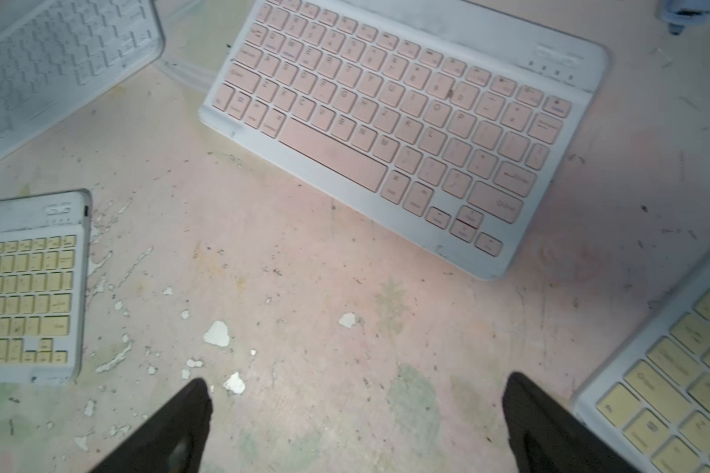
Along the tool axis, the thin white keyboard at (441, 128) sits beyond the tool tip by 6 inches.
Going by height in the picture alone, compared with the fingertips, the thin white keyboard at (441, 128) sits higher.
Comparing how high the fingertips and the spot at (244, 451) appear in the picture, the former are higher.
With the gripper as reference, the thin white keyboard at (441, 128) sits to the right.
